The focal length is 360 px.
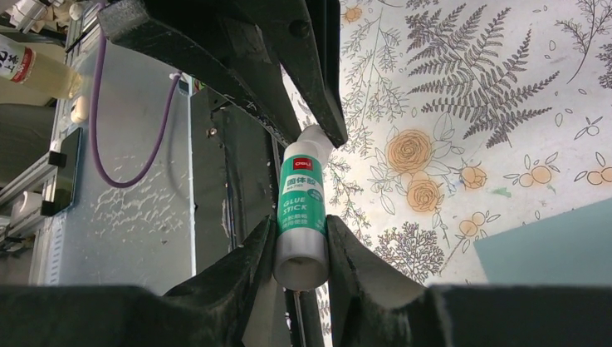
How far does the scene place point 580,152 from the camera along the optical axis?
0.783ft

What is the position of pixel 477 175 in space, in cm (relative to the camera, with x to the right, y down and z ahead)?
(13.0, 0.2, 27.1)

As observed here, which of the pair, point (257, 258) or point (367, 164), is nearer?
point (257, 258)

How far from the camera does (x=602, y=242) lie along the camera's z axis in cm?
21.9

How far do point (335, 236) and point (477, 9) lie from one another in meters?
0.28

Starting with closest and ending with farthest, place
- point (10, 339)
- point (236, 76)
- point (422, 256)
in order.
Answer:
1. point (10, 339)
2. point (236, 76)
3. point (422, 256)

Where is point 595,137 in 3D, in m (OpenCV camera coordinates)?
(0.192, -0.024, 0.236)

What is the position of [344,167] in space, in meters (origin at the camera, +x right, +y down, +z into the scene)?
(0.036, -0.005, 0.339)

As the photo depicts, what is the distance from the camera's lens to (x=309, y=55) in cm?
15.2

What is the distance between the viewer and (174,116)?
0.52m

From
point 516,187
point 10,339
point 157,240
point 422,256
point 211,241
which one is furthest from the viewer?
point 157,240

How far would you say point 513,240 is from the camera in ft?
0.81

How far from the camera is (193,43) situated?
13.8 cm

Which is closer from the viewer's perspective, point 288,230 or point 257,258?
point 257,258

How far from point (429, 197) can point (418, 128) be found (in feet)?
0.20

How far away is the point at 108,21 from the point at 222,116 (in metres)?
0.34

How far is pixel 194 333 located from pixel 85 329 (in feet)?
0.06

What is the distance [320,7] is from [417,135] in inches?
6.60

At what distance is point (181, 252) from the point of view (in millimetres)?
431

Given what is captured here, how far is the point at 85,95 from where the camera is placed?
73.7 centimetres

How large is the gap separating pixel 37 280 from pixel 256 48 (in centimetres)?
68.1

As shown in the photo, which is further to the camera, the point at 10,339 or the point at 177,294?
the point at 177,294

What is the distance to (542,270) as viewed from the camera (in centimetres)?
23.1
